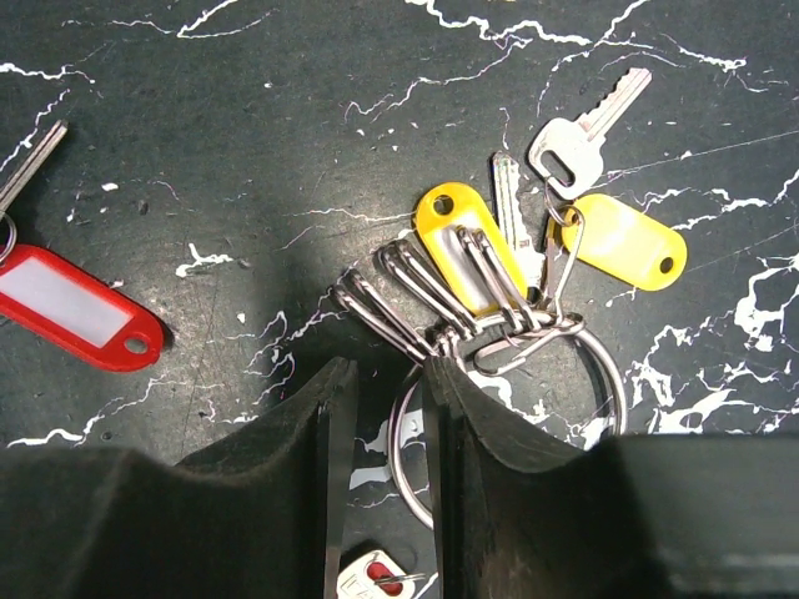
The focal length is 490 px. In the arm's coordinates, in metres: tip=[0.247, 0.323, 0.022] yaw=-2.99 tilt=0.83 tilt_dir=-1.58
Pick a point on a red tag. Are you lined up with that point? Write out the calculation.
Red tag: at (56, 300)
Where the gripper would land if lowered straight down: (371, 356)
Error right in the picture ~ -0.084 m
Error up in the picture ~ 0.019 m
Picture right, in the arm's axes = (cos(yaw), sin(yaw)) = (cos(-2.99), sin(-2.99)) = (-0.989, -0.151)
Picture up, in the arm's axes = (-sin(yaw), cos(yaw)) = (0.151, -0.989)
Move = error right * picture right + error up * picture up = -0.084 * (-0.989, -0.151) + 0.019 * (0.151, -0.989) = (0.086, -0.006) m
Goal = tip + move = (0.247, 0.323) + (0.086, -0.006) = (0.333, 0.317) m
Length of the move = sqrt(0.086**2 + (-0.006)**2) = 0.086 m
Lined up (within 0.02 m)? 0.086 >= 0.02, so no
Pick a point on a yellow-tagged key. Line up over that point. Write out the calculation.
Yellow-tagged key: at (626, 242)
Where the gripper would land if lowered straight down: (371, 356)
Error right in the picture ~ 0.085 m
Error up in the picture ~ 0.037 m
Picture right, in the arm's axes = (cos(yaw), sin(yaw)) = (cos(-2.99), sin(-2.99)) = (-0.989, -0.151)
Picture up, in the arm's axes = (-sin(yaw), cos(yaw)) = (0.151, -0.989)
Move = error right * picture right + error up * picture up = 0.085 * (-0.989, -0.151) + 0.037 * (0.151, -0.989) = (-0.078, -0.049) m
Goal = tip + move = (0.247, 0.323) + (-0.078, -0.049) = (0.169, 0.274) m
Length of the move = sqrt((-0.078)**2 + (-0.049)**2) = 0.092 m
Lined up before moving (within 0.02 m)? 0.092 >= 0.02, so no
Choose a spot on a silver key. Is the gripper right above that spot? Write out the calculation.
Silver key: at (576, 142)
Where the gripper would land if lowered straight down: (371, 356)
Error right in the picture ~ 0.067 m
Error up in the picture ~ 0.069 m
Picture right, in the arm's axes = (cos(yaw), sin(yaw)) = (cos(-2.99), sin(-2.99)) = (-0.989, -0.151)
Picture up, in the arm's axes = (-sin(yaw), cos(yaw)) = (0.151, -0.989)
Move = error right * picture right + error up * picture up = 0.067 * (-0.989, -0.151) + 0.069 * (0.151, -0.989) = (-0.056, -0.078) m
Goal = tip + move = (0.247, 0.323) + (-0.056, -0.078) = (0.191, 0.245) m
Length of the move = sqrt((-0.056)**2 + (-0.078)**2) = 0.096 m
Lined up (within 0.02 m)? 0.096 >= 0.02, so no
